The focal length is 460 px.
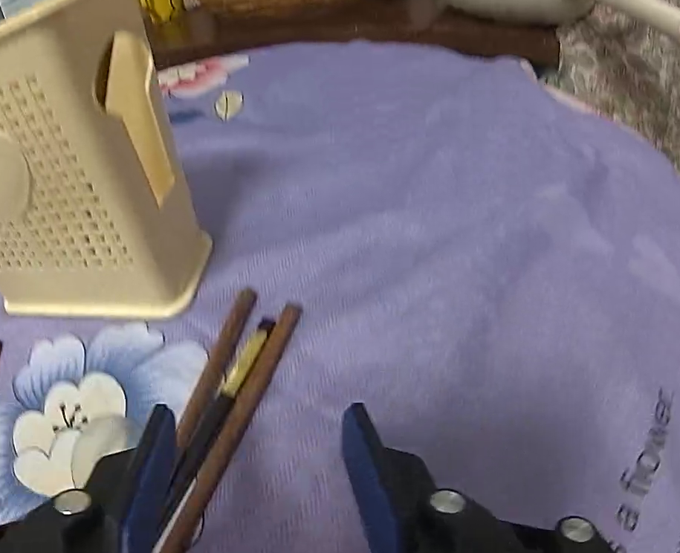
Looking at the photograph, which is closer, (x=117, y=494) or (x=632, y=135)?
(x=117, y=494)

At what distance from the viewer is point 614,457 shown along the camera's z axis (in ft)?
0.465

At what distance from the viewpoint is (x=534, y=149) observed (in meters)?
0.264

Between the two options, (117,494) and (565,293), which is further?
(565,293)

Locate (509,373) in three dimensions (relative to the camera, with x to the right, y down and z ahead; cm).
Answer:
(6.8, 3.7, 17.0)

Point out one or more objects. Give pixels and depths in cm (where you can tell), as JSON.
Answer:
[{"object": "cream perforated utensil holder", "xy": [36, 166], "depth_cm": 14.9}, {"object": "long handle", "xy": [636, 1]}]

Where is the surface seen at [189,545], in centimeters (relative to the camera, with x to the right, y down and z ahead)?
(-4.9, 9.5, 13.3)

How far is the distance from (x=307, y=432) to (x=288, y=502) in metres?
0.028

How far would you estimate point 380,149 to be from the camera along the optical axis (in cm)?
29.0

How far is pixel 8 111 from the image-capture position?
0.423ft

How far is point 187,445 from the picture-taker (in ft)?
0.526

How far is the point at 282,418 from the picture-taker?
0.169 metres

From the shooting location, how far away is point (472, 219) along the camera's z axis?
229mm

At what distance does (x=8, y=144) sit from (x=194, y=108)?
0.277 m

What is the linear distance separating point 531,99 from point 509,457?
0.861ft

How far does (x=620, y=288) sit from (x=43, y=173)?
26.5cm

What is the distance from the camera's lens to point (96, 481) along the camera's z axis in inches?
2.98

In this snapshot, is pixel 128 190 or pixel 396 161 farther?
pixel 396 161
